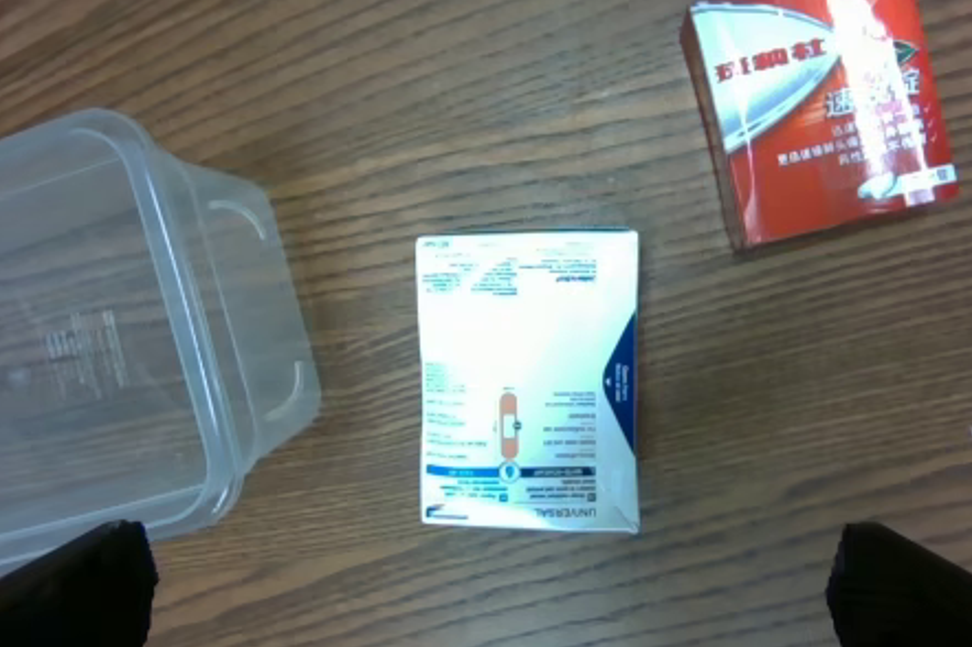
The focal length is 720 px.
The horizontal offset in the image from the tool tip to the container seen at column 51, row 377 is 21cm to the left.
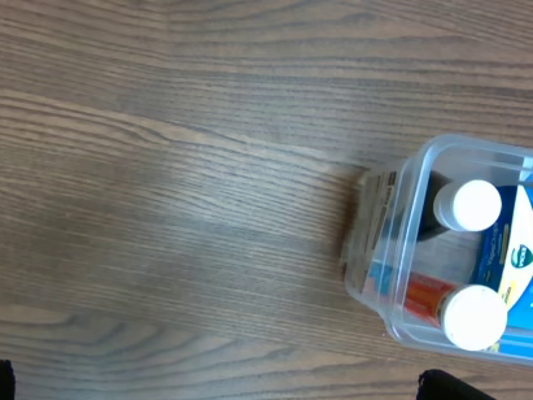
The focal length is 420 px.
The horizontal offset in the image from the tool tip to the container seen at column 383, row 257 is 11cm to the right.
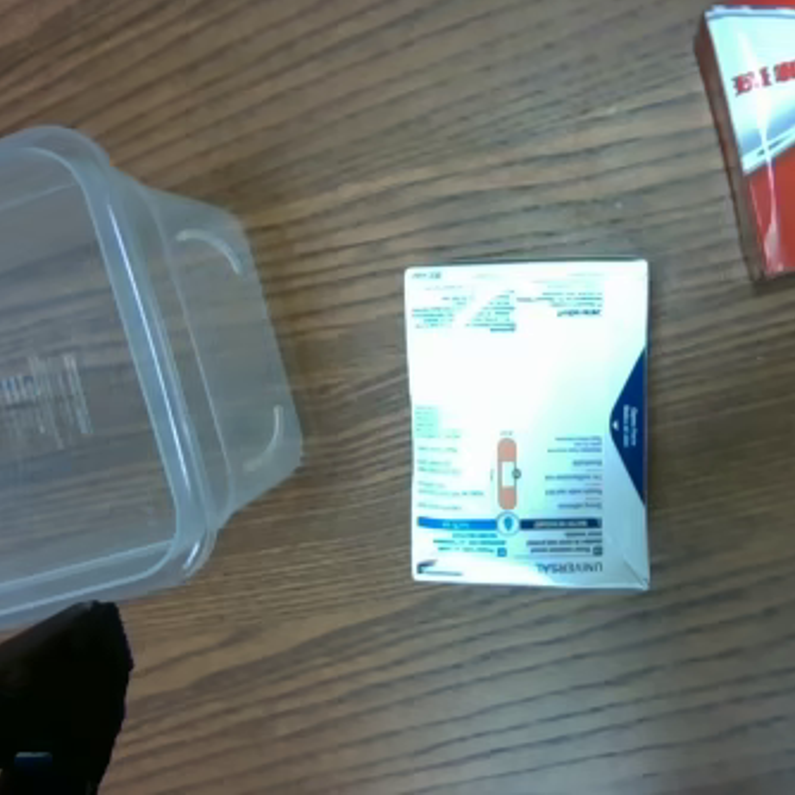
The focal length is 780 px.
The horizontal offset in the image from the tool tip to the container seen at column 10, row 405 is 21cm to the left.
